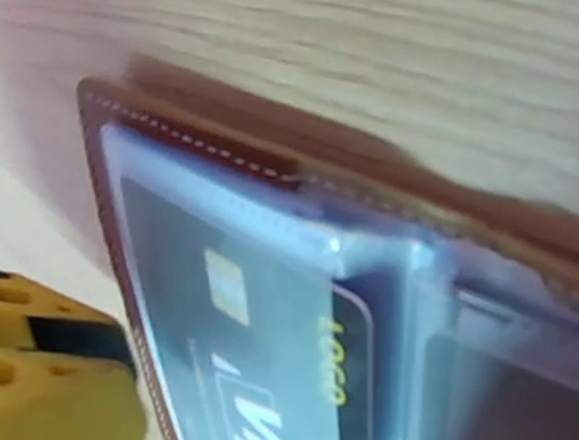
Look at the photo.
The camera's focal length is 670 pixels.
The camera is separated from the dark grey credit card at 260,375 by 0.108 metres.
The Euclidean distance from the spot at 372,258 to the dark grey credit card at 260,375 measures 0.038 metres.
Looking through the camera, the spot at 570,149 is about 0.064 metres away.
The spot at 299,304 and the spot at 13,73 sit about 0.121 metres from each other.
